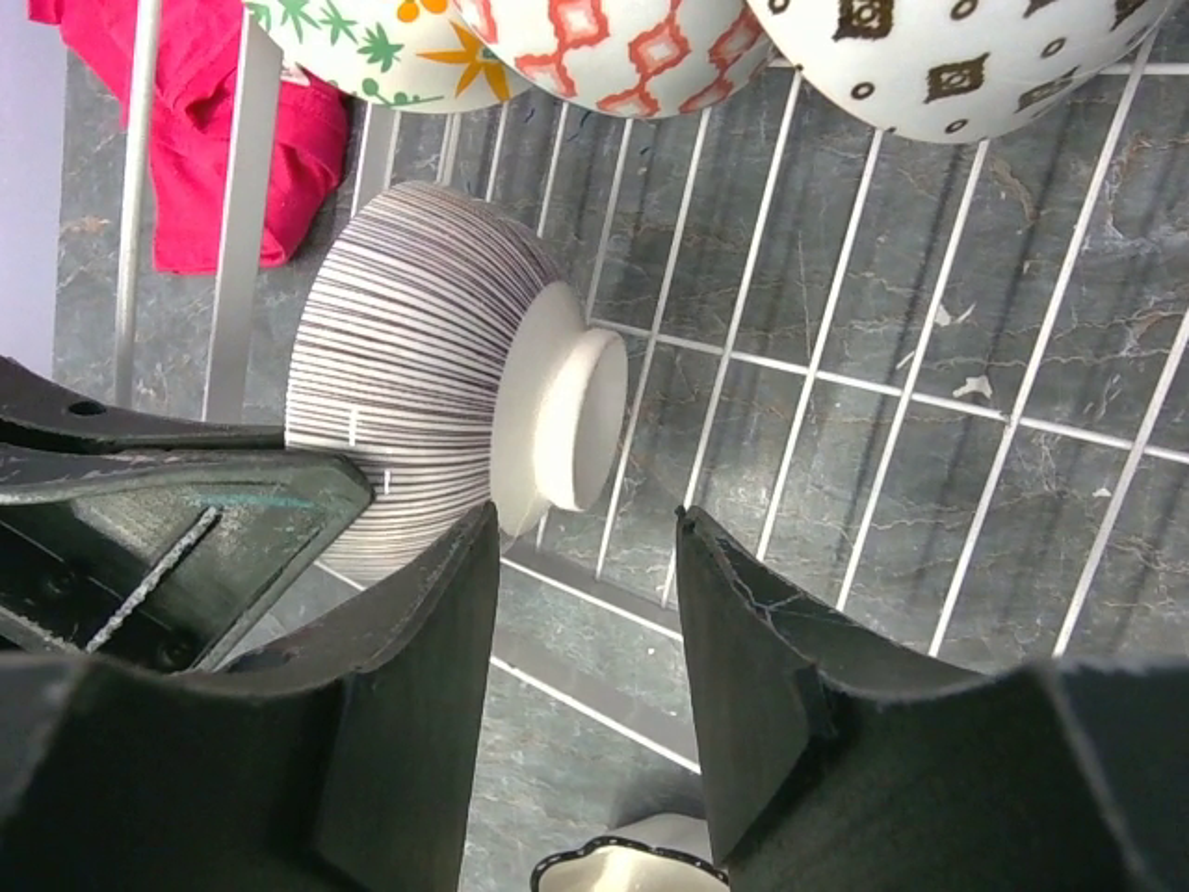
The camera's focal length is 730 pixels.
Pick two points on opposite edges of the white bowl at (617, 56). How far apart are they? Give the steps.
Real size ≈ 7.2 cm
Edges: (504, 59), (768, 59)
Size in pixels = 768 − 504 = 264 px
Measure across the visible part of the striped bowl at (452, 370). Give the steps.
Real size ≈ 7.5 cm
Edges: (287, 415), (582, 319)
Size in pixels = √((582 − 287)² + (415 − 319)²) = 310 px
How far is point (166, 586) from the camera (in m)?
0.17
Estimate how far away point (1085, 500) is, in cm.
21.4
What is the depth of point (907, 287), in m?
0.23
